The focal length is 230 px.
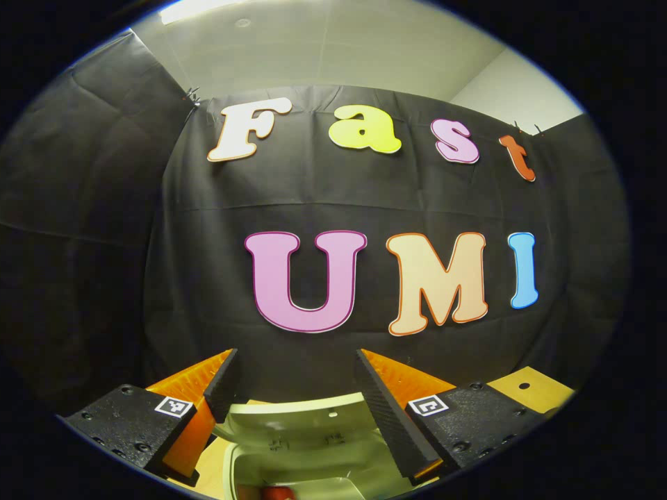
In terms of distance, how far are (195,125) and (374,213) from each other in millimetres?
744

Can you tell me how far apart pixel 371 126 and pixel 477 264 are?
0.592 m

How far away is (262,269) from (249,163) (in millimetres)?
365

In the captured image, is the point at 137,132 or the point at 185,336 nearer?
the point at 137,132

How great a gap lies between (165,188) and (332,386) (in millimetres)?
889

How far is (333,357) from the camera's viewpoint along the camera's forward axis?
553mm

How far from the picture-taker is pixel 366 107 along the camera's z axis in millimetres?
626

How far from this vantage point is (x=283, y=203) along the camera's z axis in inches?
22.78

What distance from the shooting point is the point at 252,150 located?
59.1 centimetres

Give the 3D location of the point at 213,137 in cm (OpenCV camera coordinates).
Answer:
(-39.3, -44.8, 59.2)

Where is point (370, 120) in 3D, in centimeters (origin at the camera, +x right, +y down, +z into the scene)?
(14.3, -48.9, 62.2)

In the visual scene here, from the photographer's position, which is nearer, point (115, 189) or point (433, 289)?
point (115, 189)

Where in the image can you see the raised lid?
[301, 420]

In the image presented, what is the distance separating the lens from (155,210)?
0.520 meters

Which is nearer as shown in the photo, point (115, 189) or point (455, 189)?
point (115, 189)

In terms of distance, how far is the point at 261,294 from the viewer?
1.843ft

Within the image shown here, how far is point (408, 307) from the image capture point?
0.559 m

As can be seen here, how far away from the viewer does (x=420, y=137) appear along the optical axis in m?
0.631
